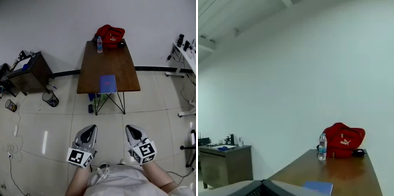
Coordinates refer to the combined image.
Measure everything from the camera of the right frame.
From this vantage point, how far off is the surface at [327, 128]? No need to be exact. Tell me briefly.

The range from the camera to the surface at [327, 128] is 128 centimeters.

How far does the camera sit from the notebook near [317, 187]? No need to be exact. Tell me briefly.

From the viewpoint of this photo, the notebook near [317, 187] is 54 centimeters away.

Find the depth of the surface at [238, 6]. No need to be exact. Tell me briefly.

The range from the camera to the surface at [238, 6] is 175 centimeters.

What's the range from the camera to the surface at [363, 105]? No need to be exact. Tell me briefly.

The depth of the surface at [363, 105] is 127 centimeters.

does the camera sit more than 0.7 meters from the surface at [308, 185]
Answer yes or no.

No.

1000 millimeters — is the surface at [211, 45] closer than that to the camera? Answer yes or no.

No.

